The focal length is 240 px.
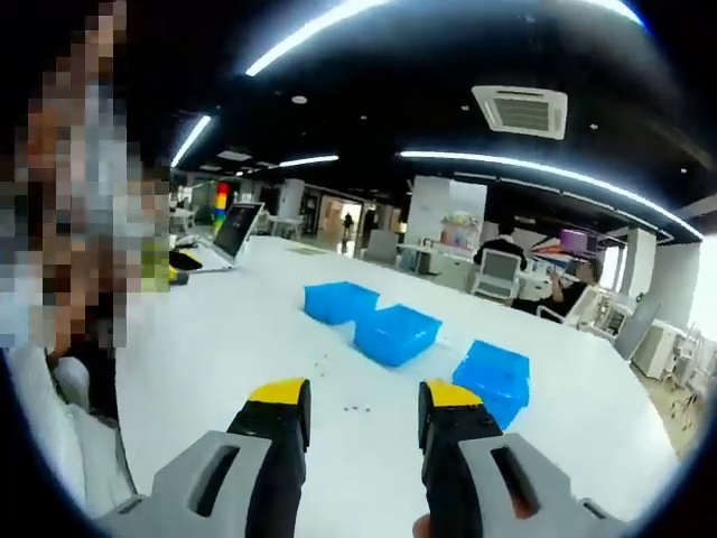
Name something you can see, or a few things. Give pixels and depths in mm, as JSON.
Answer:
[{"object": "laptop", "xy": [233, 232], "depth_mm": 844}]

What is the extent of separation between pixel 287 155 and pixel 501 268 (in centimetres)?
472.1

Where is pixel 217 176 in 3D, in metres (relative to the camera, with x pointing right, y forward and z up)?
(-3.664, 4.841, 2.379)

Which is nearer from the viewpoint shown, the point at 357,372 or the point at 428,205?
the point at 357,372

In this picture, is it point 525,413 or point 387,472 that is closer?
point 387,472

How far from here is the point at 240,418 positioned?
0.064 m

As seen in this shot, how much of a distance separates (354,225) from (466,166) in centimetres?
261.5

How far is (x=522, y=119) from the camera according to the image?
165.8 centimetres

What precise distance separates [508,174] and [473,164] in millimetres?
756

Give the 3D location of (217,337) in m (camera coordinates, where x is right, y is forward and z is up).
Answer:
(-0.260, 0.356, -0.120)

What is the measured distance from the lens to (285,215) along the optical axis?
16.108ft

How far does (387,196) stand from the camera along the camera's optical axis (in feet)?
15.664

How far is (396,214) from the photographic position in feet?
15.846

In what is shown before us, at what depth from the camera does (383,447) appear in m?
0.214

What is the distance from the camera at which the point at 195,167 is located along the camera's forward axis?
4.487 m

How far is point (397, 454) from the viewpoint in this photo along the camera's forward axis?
206 mm

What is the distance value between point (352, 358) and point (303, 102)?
3.447 meters

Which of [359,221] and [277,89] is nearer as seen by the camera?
[277,89]
